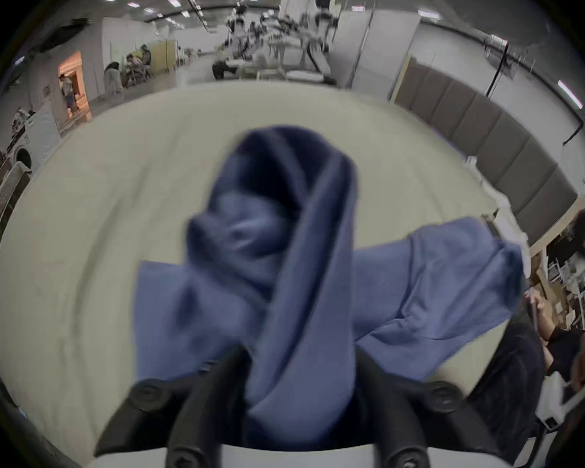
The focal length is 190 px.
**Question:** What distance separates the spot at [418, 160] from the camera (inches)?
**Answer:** That's 12.1 inches.

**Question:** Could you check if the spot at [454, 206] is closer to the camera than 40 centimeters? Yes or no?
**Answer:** yes

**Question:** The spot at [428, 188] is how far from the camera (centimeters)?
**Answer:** Roughly 25.3 centimeters.

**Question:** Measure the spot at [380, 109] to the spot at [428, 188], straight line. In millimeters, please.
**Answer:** Roughly 426 millimeters.

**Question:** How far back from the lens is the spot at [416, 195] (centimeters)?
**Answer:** Its depth is about 23.0 centimeters.

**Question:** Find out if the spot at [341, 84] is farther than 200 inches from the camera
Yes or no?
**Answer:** no

